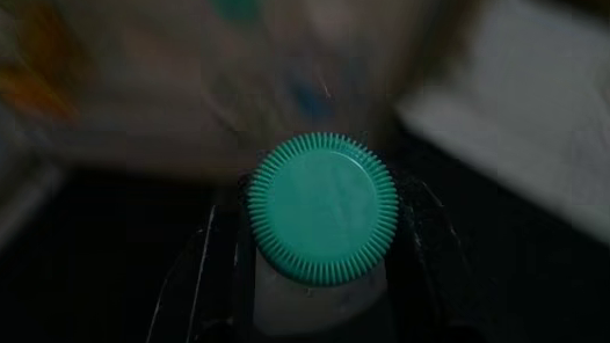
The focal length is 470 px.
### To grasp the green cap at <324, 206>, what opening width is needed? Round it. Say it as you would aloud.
Three centimetres.

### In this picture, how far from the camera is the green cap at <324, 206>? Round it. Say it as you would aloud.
Nine centimetres.

